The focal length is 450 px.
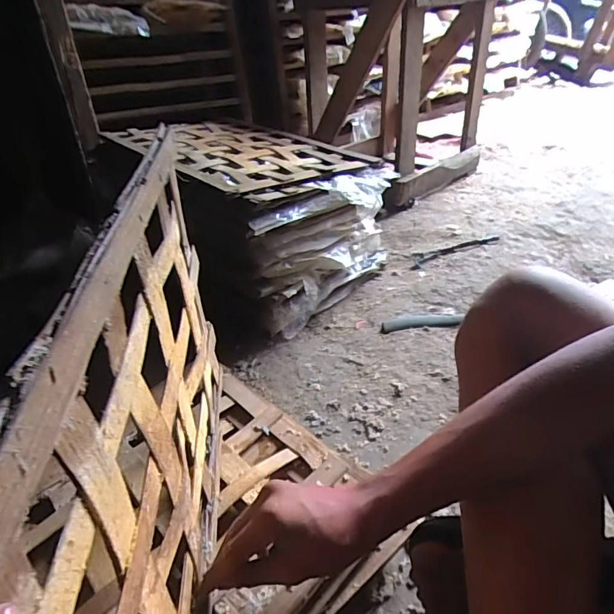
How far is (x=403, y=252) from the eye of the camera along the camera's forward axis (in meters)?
1.114

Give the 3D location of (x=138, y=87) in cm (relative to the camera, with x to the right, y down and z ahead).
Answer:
(-51.2, -66.5, 137.0)

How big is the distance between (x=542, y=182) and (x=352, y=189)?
0.931 meters

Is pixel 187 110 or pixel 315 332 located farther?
pixel 187 110

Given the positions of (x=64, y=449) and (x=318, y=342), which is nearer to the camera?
(x=64, y=449)

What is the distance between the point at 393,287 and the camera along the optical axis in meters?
0.970

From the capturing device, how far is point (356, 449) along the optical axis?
23.70 inches

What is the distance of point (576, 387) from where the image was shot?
1.109ft

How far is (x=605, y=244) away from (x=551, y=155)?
0.790m

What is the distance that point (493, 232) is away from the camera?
1145 mm

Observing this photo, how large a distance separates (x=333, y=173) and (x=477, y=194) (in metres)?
0.779

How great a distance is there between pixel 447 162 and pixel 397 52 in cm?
50.6

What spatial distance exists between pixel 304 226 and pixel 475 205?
723 millimetres

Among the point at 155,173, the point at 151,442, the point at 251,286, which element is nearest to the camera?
the point at 151,442

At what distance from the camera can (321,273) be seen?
2.827 feet

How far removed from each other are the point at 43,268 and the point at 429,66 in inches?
60.36

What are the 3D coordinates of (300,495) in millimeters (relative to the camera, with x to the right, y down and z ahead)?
(-6, 155, 371)

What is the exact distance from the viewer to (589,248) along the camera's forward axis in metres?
1.007

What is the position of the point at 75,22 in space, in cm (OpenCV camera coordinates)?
(-59.0, -72.4, 115.1)

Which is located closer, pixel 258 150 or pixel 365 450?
pixel 365 450

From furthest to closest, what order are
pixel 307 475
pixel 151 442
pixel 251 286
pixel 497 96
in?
pixel 497 96 > pixel 251 286 > pixel 307 475 > pixel 151 442

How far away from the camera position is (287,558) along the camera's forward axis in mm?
352

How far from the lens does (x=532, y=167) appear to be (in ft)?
4.874
